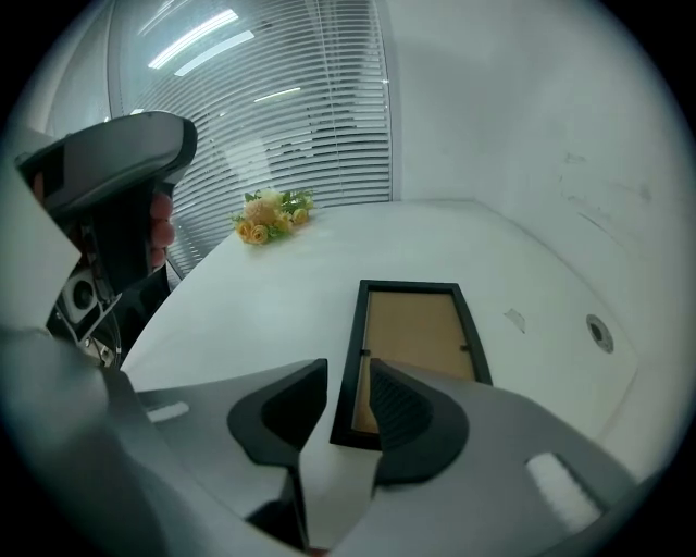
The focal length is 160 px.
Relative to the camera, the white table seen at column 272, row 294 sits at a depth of 219 millimeters.
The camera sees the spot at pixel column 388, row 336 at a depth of 144 millimeters.
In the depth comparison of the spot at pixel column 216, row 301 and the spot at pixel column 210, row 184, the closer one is the spot at pixel column 216, row 301.
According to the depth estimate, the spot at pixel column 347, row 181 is 515 millimeters from the camera.
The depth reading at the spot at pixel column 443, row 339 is 135 millimeters.
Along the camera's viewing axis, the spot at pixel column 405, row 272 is 225 millimeters out.
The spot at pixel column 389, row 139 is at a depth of 424 millimeters.
